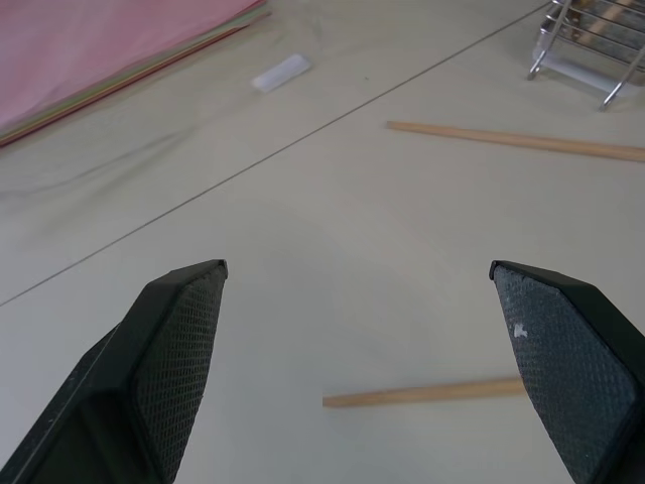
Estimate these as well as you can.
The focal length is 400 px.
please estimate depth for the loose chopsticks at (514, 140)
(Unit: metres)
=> approximately 0.266 meters
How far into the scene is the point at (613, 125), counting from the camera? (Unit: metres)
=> approximately 0.266 meters
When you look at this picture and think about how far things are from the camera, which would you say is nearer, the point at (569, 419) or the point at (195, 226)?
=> the point at (569, 419)
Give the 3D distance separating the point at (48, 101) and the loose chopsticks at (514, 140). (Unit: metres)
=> approximately 0.365 meters
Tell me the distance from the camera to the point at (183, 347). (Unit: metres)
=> approximately 0.074 meters
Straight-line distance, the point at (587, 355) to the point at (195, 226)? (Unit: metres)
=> approximately 0.233 meters
